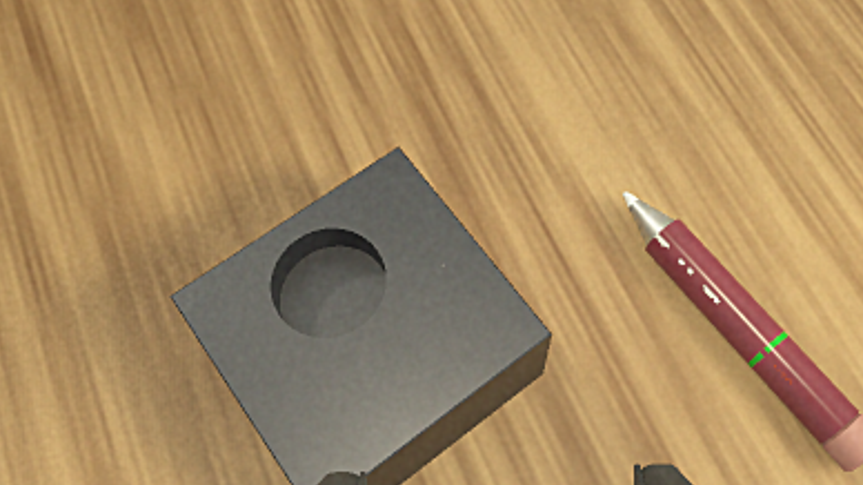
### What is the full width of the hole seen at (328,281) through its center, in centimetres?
3 cm.

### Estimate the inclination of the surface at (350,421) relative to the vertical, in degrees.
90 deg.

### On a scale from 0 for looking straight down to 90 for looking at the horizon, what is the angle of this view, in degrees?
22 deg.

